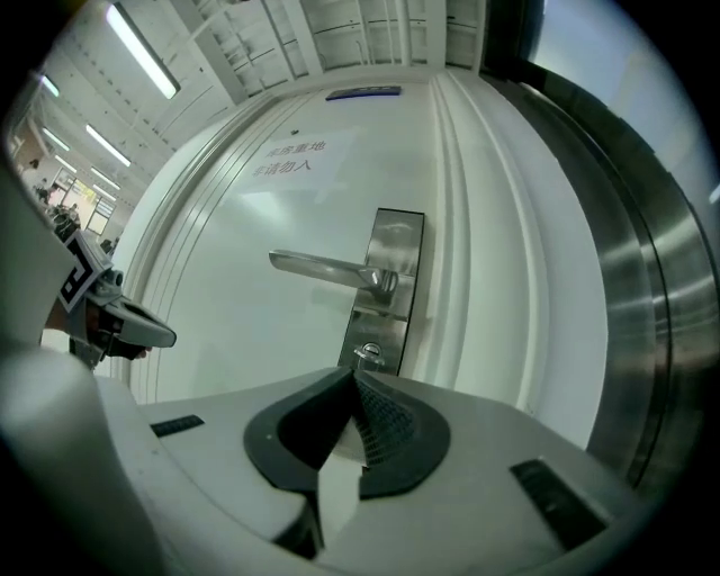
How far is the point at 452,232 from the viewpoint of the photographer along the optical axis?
18.8cm

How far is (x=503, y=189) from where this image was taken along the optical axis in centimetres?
17.0

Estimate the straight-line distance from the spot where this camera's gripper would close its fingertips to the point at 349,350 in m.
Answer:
0.09

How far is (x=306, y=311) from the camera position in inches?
8.84

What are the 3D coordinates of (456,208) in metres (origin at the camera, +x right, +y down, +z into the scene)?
(0.129, -0.103, 0.194)

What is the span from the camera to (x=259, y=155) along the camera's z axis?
385 mm

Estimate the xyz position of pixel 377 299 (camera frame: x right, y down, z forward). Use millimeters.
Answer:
(24, 16, 206)

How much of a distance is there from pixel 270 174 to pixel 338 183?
195mm

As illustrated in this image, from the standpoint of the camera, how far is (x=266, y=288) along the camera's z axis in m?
0.25

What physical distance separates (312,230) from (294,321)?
146 mm

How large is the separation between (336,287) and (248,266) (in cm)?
17.2

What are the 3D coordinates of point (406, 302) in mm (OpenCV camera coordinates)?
(58, 18, 198)

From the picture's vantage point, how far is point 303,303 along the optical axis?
0.750 feet

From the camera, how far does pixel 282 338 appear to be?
0.22 m

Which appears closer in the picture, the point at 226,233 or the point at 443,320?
the point at 443,320

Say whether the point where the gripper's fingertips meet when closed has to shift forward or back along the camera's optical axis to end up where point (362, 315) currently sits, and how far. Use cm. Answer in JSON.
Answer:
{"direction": "forward", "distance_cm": 9.8}

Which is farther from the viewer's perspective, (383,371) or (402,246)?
(402,246)

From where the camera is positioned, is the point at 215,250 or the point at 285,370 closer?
the point at 285,370

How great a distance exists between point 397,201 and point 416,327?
0.638ft

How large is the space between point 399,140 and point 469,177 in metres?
0.21

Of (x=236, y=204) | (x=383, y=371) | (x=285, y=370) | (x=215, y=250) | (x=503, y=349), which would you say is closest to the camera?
(x=503, y=349)

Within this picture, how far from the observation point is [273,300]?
0.779 feet

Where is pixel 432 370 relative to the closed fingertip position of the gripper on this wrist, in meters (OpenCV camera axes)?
(0.082, 0.032, 0.047)

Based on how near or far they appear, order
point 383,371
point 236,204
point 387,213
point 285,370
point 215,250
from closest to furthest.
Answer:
point 383,371 < point 285,370 < point 387,213 < point 215,250 < point 236,204

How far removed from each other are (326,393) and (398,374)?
12.3 cm

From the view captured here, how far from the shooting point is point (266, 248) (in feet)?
0.88

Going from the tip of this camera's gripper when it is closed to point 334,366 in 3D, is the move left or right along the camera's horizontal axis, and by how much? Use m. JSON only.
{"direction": "left", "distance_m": 0.022}
